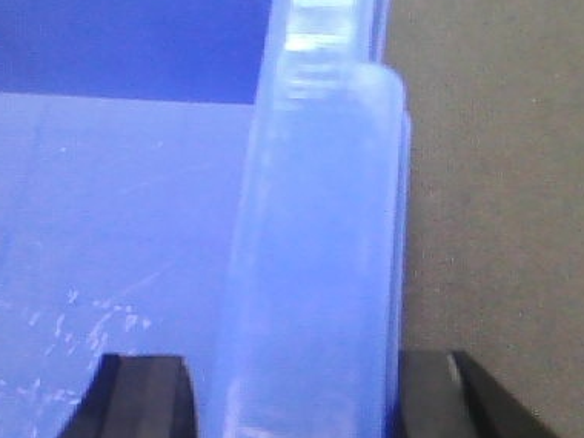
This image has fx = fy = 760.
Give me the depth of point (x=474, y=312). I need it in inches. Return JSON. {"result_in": 20.0}
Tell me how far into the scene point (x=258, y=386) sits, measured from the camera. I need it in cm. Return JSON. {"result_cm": 9.3}
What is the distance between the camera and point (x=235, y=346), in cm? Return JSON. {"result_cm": 9.5}
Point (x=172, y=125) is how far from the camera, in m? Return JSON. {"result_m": 0.314}
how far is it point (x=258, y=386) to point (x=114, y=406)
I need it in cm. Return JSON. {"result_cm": 2.0}
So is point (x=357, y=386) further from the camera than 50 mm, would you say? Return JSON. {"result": true}
